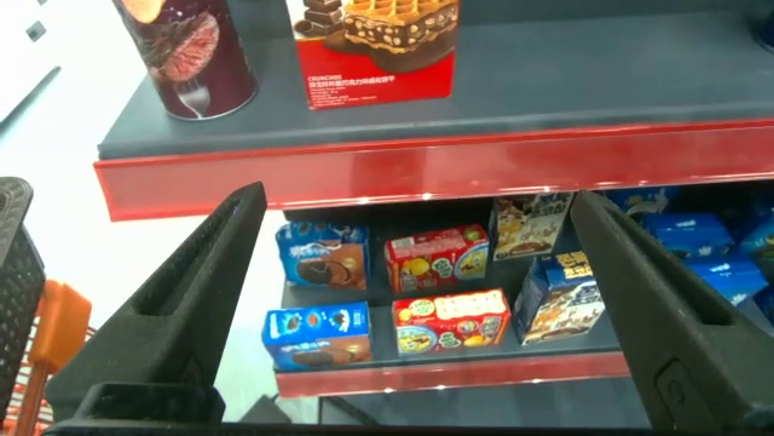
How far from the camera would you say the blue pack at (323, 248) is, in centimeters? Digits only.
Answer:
59.1
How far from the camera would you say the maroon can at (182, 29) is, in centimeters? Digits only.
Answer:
22.5
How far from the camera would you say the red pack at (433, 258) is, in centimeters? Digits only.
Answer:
58.2
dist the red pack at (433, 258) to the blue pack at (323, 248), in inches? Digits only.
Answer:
6.4
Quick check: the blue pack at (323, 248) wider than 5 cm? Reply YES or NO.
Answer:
YES
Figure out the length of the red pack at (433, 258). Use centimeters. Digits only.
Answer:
15.3
